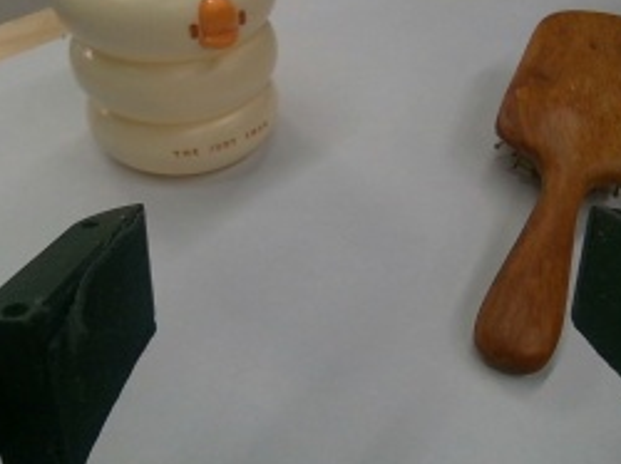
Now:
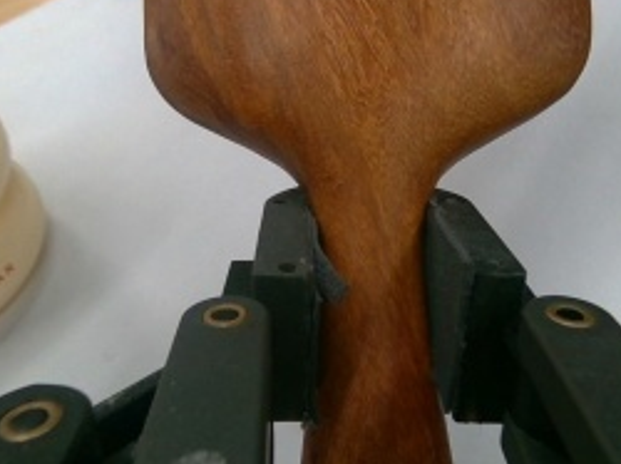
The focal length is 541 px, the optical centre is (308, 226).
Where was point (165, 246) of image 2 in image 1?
[356, 136]
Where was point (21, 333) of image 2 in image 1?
[262, 171]
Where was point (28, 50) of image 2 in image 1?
hidden
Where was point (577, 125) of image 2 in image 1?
out of view
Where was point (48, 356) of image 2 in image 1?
[282, 185]
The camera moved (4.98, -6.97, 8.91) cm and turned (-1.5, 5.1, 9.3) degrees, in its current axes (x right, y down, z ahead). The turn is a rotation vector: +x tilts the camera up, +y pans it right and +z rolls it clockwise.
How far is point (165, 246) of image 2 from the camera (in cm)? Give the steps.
In image 1: (356, 136)
Lens distortion: small
Without the rotation = (356, 136) rotated by (1.5, -5.1, -9.3) degrees = (292, 119)
Shift in x = 292 − 165 = 127 px
Pixels from centre = 292 − 308 = -16 px
Depth = (focal length × move right − pixels from centre × move ahead) / shift = (541 × 4.98 − (-16) × 8.91) / 127 = (2694.18 − (-142.56)) / 127 = 2836.74 / 127 = 22.3 cm
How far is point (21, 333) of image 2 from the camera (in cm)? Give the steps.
In image 1: (262, 171)
Lens distortion: small
Without the rotation = (262, 171) rotated by (1.5, -5.1, -9.3) degrees = (203, 168)
Shift in x = 203 − 21 = 182 px
Pixels from centre = 203 − 308 = -105 px
Depth = (focal length × move right − pixels from centre × move ahead) / shift = (541 × 4.98 − (-105) × 8.91) / 182 = (2694.18 − (-935.55)) / 182 = 3629.73 / 182 = 19.9 cm
